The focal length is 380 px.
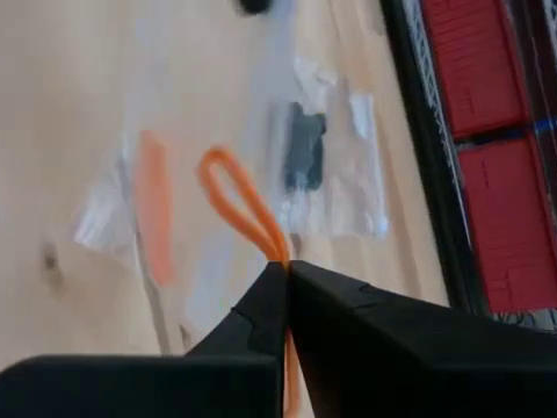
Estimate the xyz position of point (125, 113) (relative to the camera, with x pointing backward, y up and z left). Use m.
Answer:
(-0.244, 0.064, 0.102)

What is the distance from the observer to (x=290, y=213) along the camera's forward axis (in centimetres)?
32.7

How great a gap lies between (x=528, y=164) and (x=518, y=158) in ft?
0.106

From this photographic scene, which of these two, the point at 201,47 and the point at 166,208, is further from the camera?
the point at 201,47

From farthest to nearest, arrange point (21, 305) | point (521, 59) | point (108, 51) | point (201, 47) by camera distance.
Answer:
point (521, 59) → point (201, 47) → point (108, 51) → point (21, 305)

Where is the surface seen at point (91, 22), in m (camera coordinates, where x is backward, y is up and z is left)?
(-0.236, 0.123, 0.123)

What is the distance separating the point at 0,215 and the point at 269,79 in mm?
234

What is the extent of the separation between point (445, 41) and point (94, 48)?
1278 millimetres

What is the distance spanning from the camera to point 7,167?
0.195 m

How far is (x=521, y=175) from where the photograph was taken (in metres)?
1.199

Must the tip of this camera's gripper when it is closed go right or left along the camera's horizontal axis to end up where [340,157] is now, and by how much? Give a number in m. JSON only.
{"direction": "right", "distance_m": 0.059}

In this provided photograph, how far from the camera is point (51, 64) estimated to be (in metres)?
0.217

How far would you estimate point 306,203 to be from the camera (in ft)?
1.118

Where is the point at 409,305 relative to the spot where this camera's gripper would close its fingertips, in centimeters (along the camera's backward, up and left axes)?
(4.1, 0.2, -2.1)

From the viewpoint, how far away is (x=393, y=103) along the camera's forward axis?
0.461 m

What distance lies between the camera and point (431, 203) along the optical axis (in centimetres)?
47.6

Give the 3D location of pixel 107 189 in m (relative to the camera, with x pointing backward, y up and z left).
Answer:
(-0.229, 0.012, 0.108)

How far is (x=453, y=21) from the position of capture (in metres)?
1.227

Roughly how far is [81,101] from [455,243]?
0.437 metres

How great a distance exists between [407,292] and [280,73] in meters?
0.268

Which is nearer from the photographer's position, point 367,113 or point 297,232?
point 297,232

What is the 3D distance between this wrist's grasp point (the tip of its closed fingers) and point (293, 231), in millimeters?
215

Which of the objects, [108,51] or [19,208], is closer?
[19,208]

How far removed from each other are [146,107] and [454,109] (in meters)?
1.235

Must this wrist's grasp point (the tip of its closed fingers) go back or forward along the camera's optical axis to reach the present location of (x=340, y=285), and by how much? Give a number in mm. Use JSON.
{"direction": "back", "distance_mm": 26}

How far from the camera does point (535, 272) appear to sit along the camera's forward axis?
121.8cm

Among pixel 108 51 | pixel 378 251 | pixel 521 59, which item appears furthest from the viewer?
pixel 521 59
